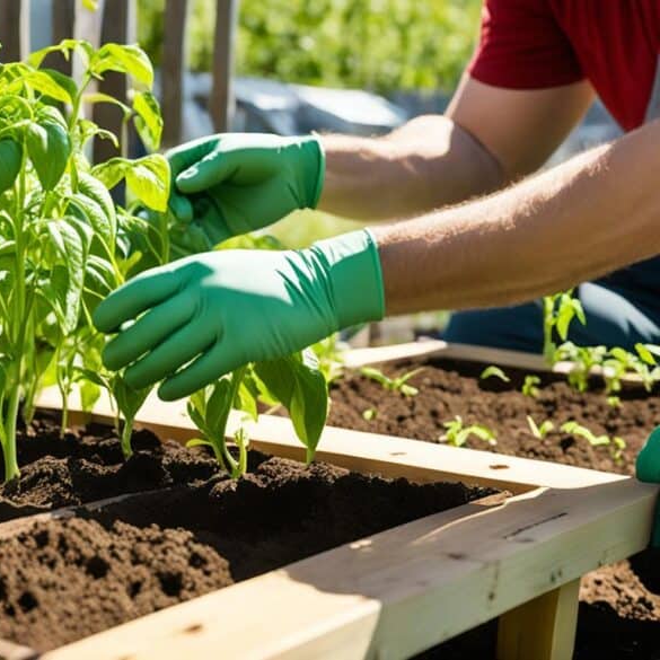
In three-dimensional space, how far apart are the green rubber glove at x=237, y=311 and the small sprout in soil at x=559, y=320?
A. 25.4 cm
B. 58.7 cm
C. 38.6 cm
B
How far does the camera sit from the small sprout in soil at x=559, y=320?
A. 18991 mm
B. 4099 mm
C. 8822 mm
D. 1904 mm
D
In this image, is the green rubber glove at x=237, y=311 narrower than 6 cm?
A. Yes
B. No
B
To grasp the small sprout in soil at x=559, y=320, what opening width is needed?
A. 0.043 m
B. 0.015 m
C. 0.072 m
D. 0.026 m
A
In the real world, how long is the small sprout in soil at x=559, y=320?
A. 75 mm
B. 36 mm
A
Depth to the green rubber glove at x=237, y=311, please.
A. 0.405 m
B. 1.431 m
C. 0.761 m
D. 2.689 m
B
